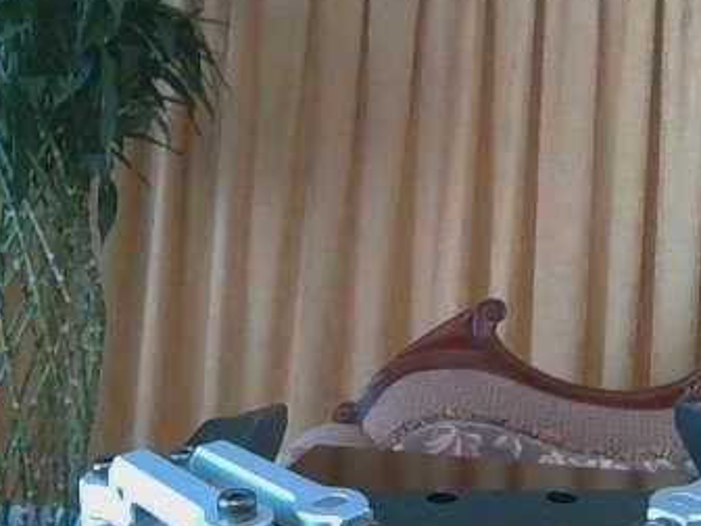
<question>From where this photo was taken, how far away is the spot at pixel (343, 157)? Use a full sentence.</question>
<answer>The z-distance from the camera to the spot at pixel (343, 157) is 8.0 feet.</answer>
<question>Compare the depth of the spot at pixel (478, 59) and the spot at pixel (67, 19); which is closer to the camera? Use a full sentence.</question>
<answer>The spot at pixel (478, 59) and the spot at pixel (67, 19) differ in depth, and the closer of them is the spot at pixel (67, 19).</answer>
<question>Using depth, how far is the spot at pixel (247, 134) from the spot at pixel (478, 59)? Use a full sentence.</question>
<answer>The spot at pixel (247, 134) and the spot at pixel (478, 59) are 2.4 feet apart.</answer>
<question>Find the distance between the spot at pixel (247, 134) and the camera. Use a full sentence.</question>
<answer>In this image, the depth of the spot at pixel (247, 134) is roughly 8.2 feet.</answer>
